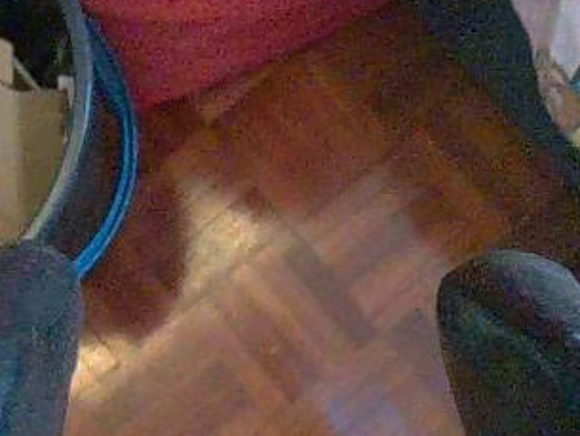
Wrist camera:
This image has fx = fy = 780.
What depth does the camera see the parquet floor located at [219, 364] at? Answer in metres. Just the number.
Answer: 0.680
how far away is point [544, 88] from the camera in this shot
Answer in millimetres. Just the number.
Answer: 500
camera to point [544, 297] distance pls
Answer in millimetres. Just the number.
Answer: 88
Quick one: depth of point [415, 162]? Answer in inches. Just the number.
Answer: 28.1
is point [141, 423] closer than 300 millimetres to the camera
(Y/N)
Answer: N
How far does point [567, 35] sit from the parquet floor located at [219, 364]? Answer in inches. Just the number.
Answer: 15.5
